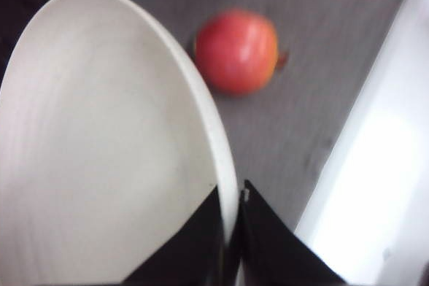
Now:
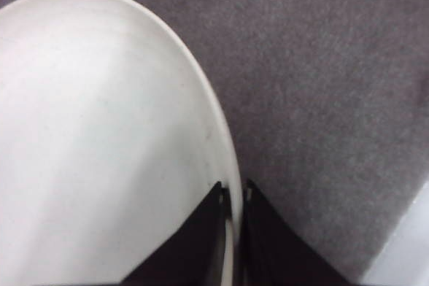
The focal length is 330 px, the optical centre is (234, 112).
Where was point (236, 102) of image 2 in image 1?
hidden
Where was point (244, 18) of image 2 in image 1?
[235, 136]
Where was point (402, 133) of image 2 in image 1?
[299, 183]
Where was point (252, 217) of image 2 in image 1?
on the gripper
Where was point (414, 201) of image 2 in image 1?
[305, 210]
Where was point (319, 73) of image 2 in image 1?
[267, 160]
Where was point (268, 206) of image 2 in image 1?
on the gripper
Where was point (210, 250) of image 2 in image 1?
on the gripper
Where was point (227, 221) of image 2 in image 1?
on the gripper
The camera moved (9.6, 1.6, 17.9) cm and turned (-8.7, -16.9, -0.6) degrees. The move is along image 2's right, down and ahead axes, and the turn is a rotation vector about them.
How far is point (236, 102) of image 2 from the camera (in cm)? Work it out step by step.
In image 1: hidden, so can't triangulate
Depth by eye ~ 14.6 cm
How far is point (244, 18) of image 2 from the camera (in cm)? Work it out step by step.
In image 1: (235, 136)
Lens distortion: small
Without the rotation = (235, 136) rotated by (8.7, 16.9, 0.6) degrees = (336, 86)
Parallax in x = 336 - 244 = 92 px
Pixels from centre = 336 - 234 = 102 px
Depth = (focal length * move right - pixels from centre * move ahead) / parallax = (330 * 9.6 - 102 * 17.9) / 92 = (3168 - 1825.8) / 92 = 1342.2 / 92 = 14.6 cm
